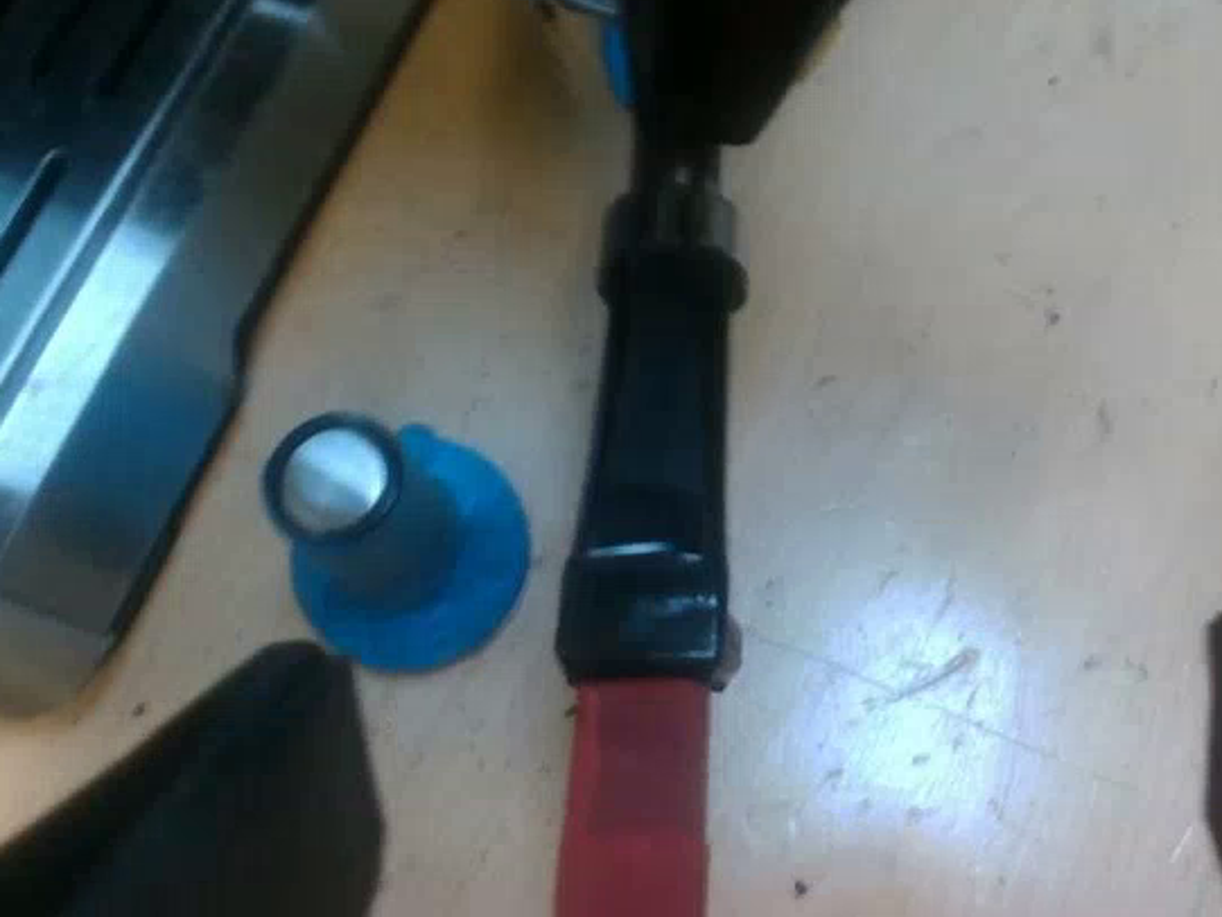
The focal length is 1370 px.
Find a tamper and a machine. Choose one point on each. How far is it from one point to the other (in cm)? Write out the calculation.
Tamper: pixel (396, 547), depth ≈ 25.1 cm
Machine: pixel (136, 215), depth ≈ 27.2 cm
Gap in the image plane ≈ 8.5 cm
Depth gap = 27.2 - 25.1 = 2.1 cm
Straight-line distance = sqrt(gap in the image plane^2 + depth gap^2) = sqrt(8.5^2 + 2.1^2) = 8.8 cm
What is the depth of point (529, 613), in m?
0.30
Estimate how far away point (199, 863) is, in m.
0.09
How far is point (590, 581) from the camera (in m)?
0.20
